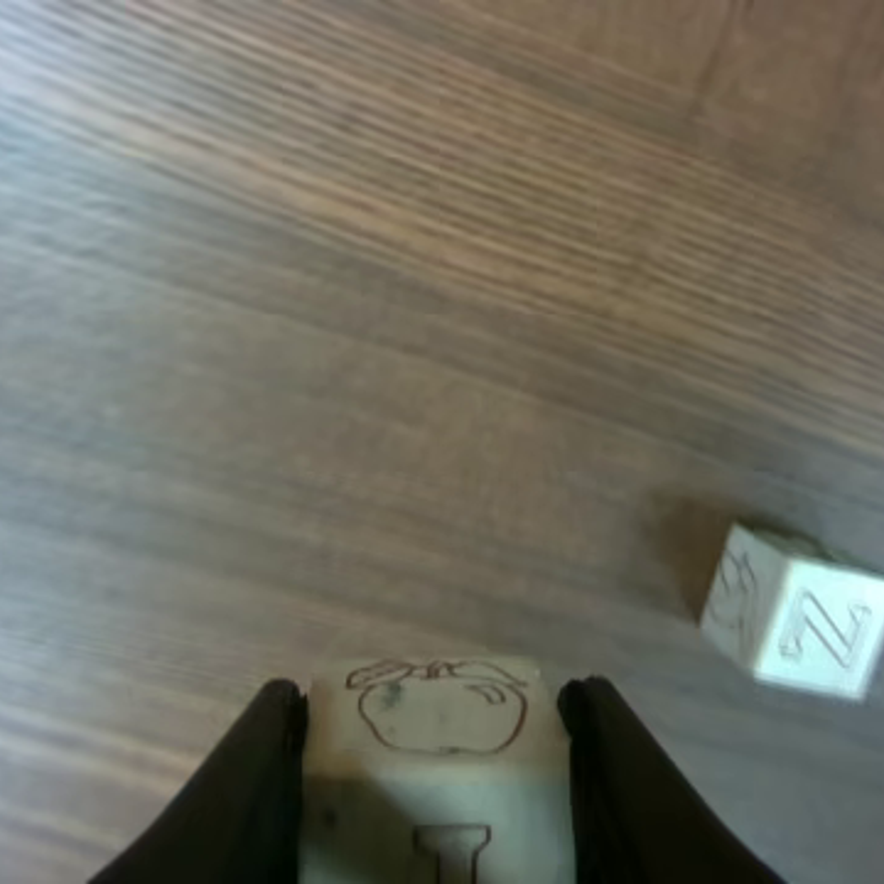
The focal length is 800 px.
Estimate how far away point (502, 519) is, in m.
0.206
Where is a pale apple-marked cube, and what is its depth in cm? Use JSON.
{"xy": [801, 610], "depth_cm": 18.6}
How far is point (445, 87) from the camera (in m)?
0.189
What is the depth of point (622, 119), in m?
0.194
